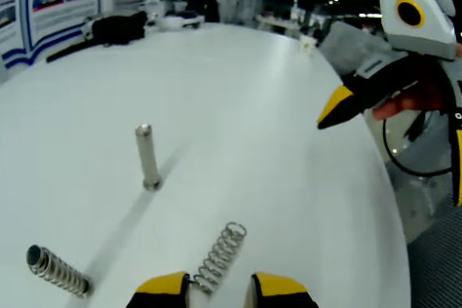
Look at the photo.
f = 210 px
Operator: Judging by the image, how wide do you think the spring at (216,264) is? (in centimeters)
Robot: 1.7
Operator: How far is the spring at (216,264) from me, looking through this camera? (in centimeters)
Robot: 12.8
